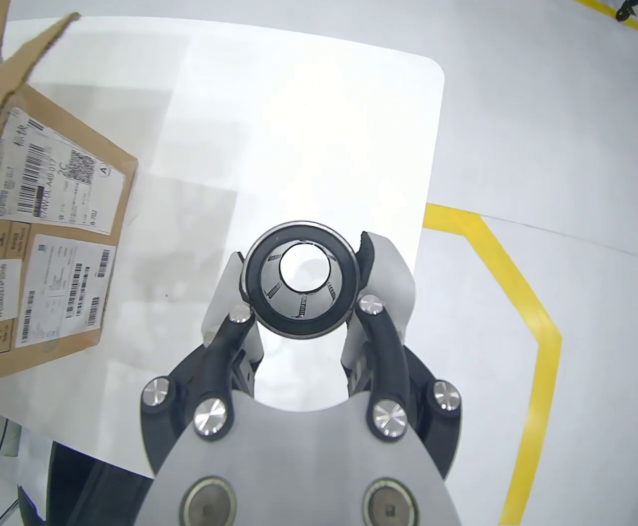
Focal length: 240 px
nearer to lens (pixel column 359, row 49 / pixel column 507, row 153): Pixel column 359, row 49
range offset pixel column 409, row 335 behind pixel column 104, row 273: 54.9 cm
pixel column 126, row 196 distance from pixel column 104, row 273: 9.6 cm
distance camera to pixel column 489, row 16: 95.8 cm
